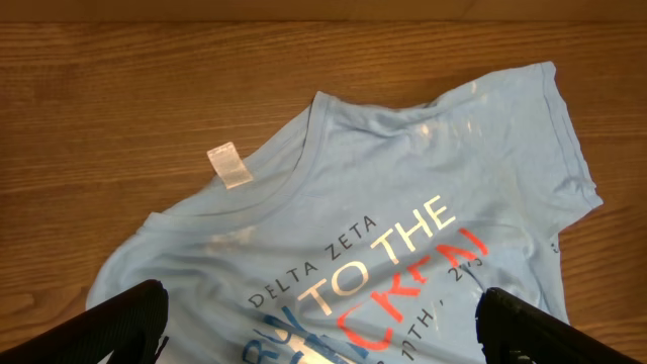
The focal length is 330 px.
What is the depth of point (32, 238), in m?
0.281
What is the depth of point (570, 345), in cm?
6.2
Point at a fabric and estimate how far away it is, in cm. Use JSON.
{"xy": [327, 264], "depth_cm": 31.9}
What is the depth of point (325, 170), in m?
0.337
